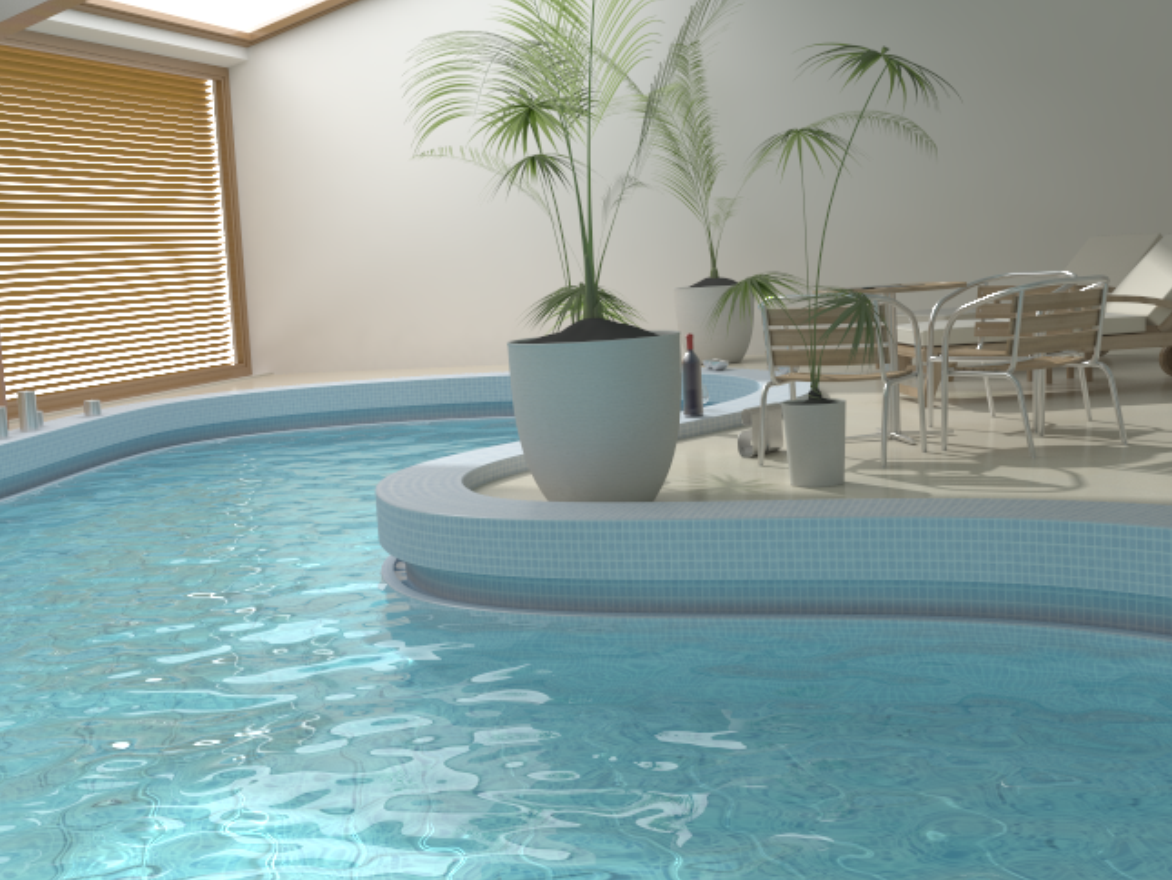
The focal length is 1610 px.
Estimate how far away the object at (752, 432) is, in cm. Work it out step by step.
Opposite edges: (737, 441), (783, 430)
Actual span ≈ 21.5 cm
Apparent span = √((783 - 737)² + (441 - 430)²) = 47 px
Distance from the camera = focal length × actual span / apparent span = 1610 × 21.5 / 47 = 736.5 cm
